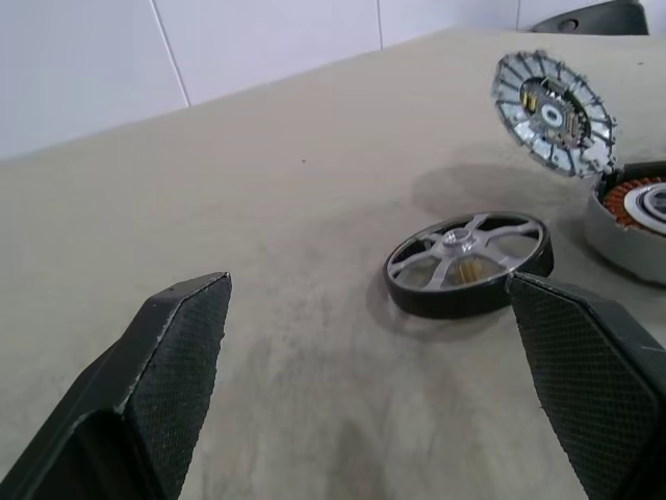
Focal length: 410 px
Q1. Please tell me the depth of the point at (42, 411) as seen from the camera.
A1. 19.1 cm

Q2. Is it the point at (184, 438) or the point at (2, 290) that's farther from the camera?
A2. the point at (2, 290)

Q3. how about the point at (527, 326), is it farther than 20 cm from the camera
True or false?
A3. false

Q4. Not the pixel distance, the real one: how far is the point at (306, 406) from the point at (184, 438)?
A4. 10.3 cm

